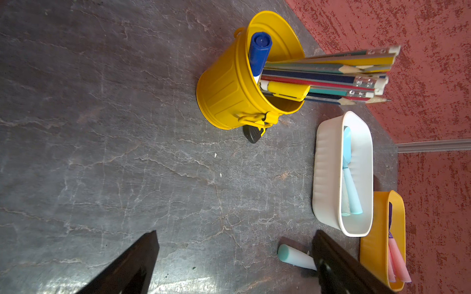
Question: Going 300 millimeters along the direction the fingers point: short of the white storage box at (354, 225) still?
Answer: No.

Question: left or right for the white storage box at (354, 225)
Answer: Right.

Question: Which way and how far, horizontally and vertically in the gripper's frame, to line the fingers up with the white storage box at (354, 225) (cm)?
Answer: Right 27.6 centimeters, then down 23.5 centimeters.

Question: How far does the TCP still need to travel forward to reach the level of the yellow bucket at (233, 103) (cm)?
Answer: 11.7 centimeters.

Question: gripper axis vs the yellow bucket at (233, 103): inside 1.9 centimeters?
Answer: No.

